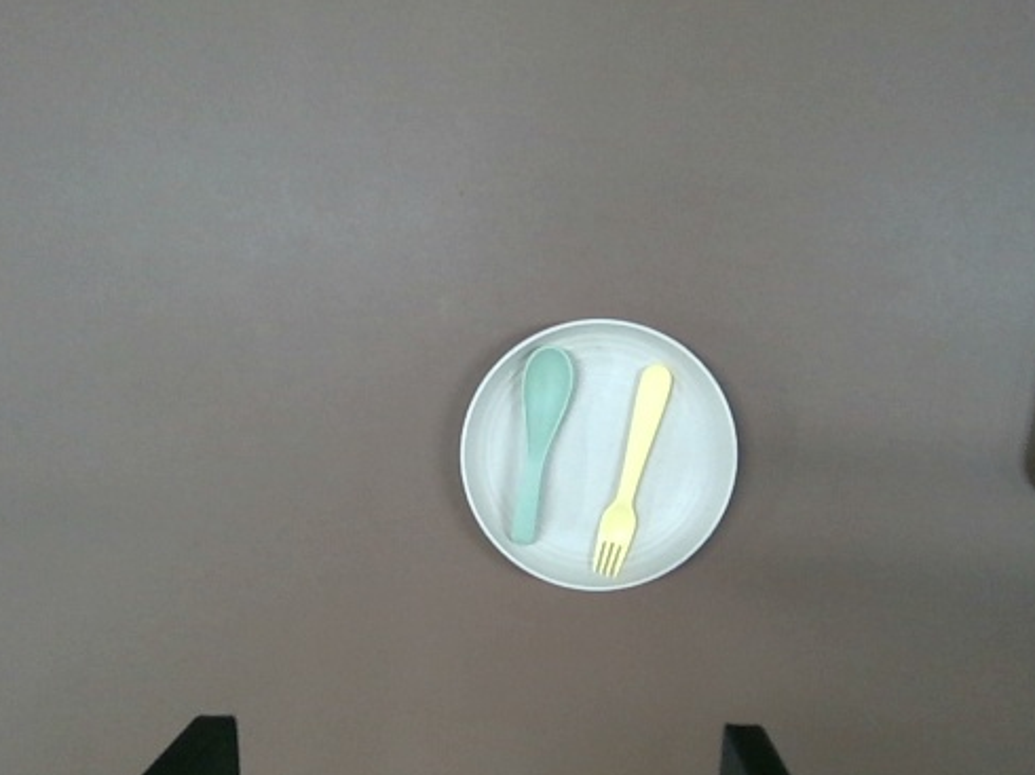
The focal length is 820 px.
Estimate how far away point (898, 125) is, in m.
0.568
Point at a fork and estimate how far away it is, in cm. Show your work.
Location: (617, 526)
Edge pixels: (605, 576), (658, 365)
Size in pixels = √((658 - 605)² + (576 - 365)²) = 218 px
Physical size ≈ 16.3 cm
Depth = focal length × physical size / size in pixels = 820 × 16.3 / 218 = 61.3 cm
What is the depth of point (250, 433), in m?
0.623
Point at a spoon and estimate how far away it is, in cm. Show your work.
Location: (548, 387)
Edge pixels: (516, 541), (555, 346)
Size in pixels = √((555 - 516)² + (541 - 346)²) = 199 px
Physical size ≈ 14.9 cm
Depth = focal length × physical size / size in pixels = 820 × 14.9 / 199 = 61.4 cm
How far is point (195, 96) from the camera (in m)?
0.581
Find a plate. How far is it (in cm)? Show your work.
Location: (691, 463)
Edge pixels: (461, 455), (736, 455)
Size in pixels = 736 - 461 = 275 px
Physical size ≈ 20.2 cm
Depth = focal length × physical size / size in pixels = 820 × 20.2 / 275 = 60.2 cm
